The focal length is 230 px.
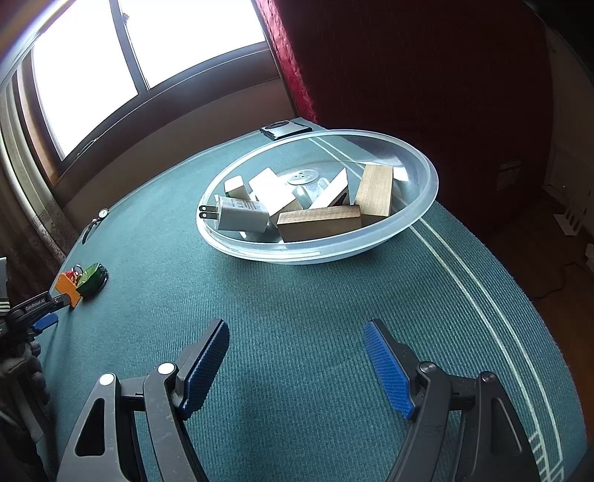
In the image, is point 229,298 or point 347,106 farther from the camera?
point 347,106

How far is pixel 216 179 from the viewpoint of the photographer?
0.778ft

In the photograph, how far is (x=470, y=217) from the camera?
0.746m

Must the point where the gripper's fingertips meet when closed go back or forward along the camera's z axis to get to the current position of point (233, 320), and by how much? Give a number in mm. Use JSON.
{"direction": "forward", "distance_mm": 20}

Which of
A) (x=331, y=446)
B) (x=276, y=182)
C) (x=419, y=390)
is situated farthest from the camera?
(x=276, y=182)

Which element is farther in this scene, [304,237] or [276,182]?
[276,182]

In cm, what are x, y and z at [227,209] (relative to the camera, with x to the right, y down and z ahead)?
(-5.6, -4.0, 17.2)

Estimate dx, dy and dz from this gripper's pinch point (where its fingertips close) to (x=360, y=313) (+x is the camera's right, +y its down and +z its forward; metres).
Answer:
(0.036, -0.004, 0.003)

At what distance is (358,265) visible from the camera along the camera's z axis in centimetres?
15.7

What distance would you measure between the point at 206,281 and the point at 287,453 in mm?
143

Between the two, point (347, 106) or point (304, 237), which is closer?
point (304, 237)

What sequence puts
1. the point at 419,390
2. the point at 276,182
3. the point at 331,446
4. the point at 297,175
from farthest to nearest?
the point at 297,175, the point at 276,182, the point at 331,446, the point at 419,390

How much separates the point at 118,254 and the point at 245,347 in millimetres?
277

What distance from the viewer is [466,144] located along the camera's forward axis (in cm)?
53.0

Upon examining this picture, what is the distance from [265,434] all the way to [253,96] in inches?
30.53

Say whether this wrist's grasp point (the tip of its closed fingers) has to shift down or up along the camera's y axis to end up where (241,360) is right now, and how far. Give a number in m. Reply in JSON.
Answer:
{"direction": "down", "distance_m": 0.025}

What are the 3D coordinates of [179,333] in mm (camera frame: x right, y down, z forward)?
(-90, 55, 150)

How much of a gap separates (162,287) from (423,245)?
0.748ft

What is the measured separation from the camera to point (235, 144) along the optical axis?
457 millimetres

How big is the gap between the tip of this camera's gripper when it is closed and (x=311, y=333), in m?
0.010

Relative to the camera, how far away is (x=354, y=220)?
151 mm

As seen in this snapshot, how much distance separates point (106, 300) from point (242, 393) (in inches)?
8.59

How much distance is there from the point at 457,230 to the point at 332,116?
1.361 feet

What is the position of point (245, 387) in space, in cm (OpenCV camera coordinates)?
(-3.1, 7.4, 11.6)

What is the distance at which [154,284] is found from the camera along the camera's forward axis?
0.194m

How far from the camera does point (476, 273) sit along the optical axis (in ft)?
0.411

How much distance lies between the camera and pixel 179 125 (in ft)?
1.852
